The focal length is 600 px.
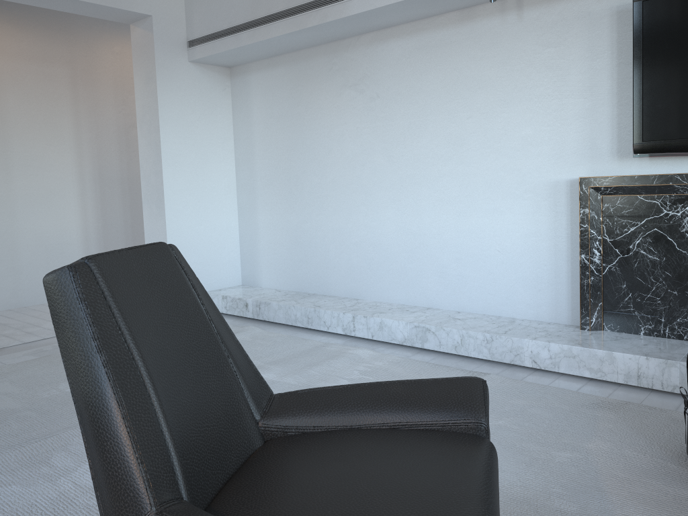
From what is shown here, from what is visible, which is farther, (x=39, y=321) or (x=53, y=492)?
(x=39, y=321)

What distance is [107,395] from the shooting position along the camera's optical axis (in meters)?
0.99

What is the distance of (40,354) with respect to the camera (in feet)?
11.6

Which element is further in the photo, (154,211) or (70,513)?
(154,211)

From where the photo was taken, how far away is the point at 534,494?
1.75m

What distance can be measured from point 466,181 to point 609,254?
2.90 ft

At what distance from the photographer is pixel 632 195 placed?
283cm

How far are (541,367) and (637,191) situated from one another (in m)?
0.94

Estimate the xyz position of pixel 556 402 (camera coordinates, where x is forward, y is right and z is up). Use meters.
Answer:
(2.45, 0.88, -0.69)

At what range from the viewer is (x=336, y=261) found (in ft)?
13.6

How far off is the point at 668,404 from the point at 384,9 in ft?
7.83

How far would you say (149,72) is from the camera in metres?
4.28

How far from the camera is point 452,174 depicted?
3.49 meters

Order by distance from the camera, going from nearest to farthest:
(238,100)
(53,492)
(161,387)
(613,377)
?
(161,387) → (53,492) → (613,377) → (238,100)

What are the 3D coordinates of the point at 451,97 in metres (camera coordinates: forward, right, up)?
(3.45, 0.62, 0.79)

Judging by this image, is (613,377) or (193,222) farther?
(193,222)

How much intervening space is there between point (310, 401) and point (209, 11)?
3513mm

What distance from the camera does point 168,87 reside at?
430 centimetres

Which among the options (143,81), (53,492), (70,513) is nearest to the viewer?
(70,513)

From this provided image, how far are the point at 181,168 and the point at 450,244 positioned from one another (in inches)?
82.6

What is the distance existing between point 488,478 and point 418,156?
2.66 metres

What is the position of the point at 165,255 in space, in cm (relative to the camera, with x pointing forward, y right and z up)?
(131, -39, -5)

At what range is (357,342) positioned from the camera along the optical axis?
3519 millimetres
